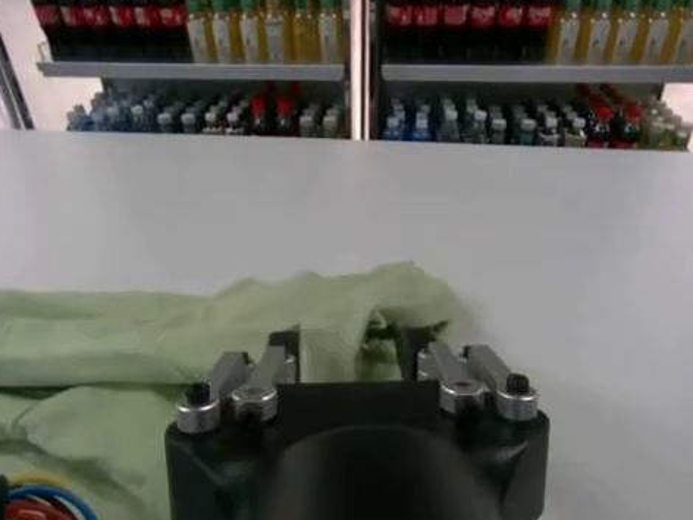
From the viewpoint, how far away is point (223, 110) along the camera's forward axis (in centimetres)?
149.9

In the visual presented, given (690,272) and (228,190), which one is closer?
(690,272)

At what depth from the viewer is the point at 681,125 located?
131.6 cm

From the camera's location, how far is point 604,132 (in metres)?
1.32

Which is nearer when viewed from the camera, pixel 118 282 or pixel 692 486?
pixel 692 486

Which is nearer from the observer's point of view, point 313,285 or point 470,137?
point 313,285

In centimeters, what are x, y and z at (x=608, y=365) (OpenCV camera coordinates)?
(15.7, 6.3, 28.5)

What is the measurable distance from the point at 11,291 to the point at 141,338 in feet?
0.40

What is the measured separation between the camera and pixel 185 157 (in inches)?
22.40

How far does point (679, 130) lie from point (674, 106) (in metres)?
0.38

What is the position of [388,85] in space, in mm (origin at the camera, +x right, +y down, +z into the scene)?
(131, -542, 1522)

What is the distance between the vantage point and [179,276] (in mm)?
369

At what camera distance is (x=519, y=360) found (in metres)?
0.29

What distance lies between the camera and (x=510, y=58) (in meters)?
1.28

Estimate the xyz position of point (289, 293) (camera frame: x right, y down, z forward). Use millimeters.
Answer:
(-37, 22, 319)

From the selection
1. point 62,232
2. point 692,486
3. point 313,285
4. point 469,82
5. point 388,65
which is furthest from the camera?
point 469,82

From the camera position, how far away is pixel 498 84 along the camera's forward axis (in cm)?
153.2

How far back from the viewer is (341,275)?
14.47 inches

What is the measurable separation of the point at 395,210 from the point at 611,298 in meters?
0.20

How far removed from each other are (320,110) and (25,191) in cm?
109.3

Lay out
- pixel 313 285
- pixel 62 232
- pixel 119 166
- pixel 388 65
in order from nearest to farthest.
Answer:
pixel 313 285, pixel 62 232, pixel 119 166, pixel 388 65

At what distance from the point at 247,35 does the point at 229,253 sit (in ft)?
3.65

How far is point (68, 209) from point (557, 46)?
123.2cm
